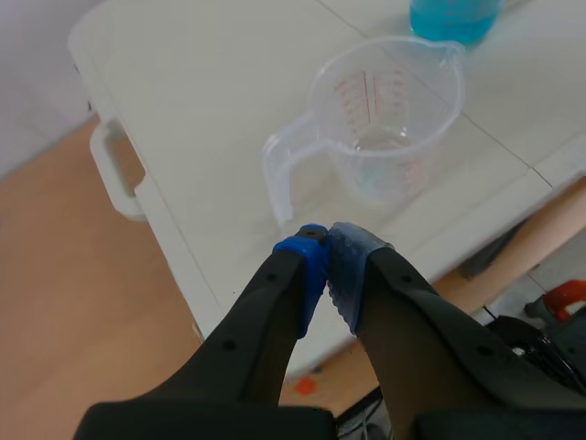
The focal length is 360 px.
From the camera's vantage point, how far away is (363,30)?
0.359 metres

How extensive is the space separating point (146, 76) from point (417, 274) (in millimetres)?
402

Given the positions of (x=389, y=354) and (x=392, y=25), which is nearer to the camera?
(x=389, y=354)

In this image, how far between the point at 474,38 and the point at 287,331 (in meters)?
0.341

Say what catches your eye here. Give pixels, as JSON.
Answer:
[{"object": "empty beaker", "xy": [388, 128]}]

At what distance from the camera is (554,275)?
109.0 cm

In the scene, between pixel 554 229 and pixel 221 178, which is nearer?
pixel 221 178

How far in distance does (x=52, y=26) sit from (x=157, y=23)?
0.285 m

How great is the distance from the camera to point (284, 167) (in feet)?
0.762

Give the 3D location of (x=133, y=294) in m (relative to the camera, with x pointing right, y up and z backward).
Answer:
(-0.249, -0.104, -0.549)

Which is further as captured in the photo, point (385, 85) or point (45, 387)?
point (45, 387)

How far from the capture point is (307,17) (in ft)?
1.256

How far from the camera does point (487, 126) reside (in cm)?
28.8

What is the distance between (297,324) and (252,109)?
0.282 metres

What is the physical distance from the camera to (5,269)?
609 millimetres

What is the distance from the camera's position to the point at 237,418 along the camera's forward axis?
0.147ft

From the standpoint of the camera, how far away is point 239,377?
0.062 metres

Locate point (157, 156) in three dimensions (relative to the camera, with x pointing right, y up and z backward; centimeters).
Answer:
(-13.2, 6.7, -34.1)
